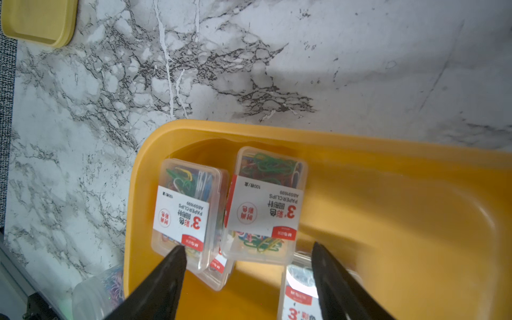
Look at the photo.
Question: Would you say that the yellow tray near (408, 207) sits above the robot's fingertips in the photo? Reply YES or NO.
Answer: YES

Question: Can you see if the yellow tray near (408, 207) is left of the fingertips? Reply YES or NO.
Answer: NO

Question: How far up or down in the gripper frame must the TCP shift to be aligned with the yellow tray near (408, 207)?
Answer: up 0.4cm

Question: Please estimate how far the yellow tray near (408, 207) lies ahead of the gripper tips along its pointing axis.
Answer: 3.2cm

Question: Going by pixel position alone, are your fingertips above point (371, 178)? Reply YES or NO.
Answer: NO

